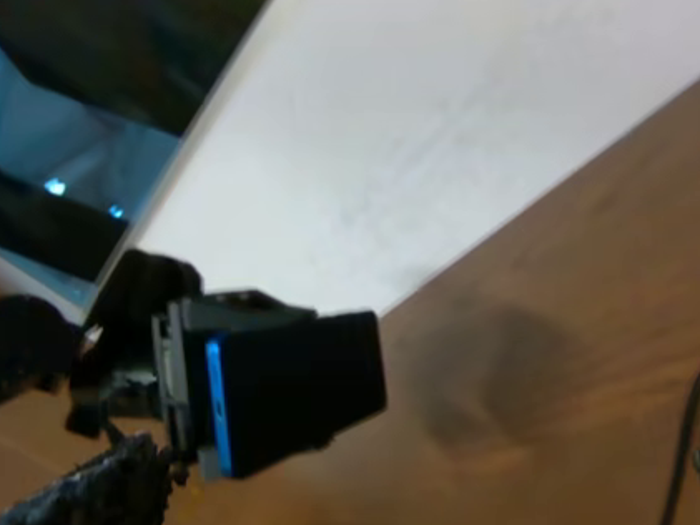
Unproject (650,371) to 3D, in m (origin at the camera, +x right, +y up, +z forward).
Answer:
(0.186, -0.067, 0.313)

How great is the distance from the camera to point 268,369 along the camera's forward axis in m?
0.296

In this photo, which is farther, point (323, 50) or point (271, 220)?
point (271, 220)

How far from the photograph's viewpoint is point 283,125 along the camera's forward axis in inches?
26.39

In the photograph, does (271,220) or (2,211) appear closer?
(271,220)

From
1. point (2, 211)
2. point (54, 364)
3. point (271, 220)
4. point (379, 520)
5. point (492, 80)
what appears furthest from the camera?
point (2, 211)

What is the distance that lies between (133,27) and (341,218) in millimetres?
365

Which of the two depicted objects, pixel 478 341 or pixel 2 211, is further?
pixel 2 211

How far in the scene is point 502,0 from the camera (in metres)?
0.508

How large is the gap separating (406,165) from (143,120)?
1.337 feet

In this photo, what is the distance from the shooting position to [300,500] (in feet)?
2.052

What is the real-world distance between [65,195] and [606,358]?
2.948ft

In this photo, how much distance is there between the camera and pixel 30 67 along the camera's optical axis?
2.716ft

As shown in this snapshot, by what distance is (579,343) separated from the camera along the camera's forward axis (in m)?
0.388

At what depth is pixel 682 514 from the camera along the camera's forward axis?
24.1 centimetres

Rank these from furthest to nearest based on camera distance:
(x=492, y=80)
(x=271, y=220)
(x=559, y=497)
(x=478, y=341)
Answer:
1. (x=271, y=220)
2. (x=492, y=80)
3. (x=478, y=341)
4. (x=559, y=497)

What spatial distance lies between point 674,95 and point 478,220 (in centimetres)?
25.1

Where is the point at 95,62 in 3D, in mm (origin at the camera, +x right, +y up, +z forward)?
(-346, 276, 786)

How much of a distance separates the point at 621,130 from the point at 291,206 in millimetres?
418

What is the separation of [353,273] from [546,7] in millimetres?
421

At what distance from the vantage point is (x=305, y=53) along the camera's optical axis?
1.997ft

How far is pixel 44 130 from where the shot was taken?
88.7 cm

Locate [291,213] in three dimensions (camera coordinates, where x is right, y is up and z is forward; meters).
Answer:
(-0.076, 0.066, 0.748)
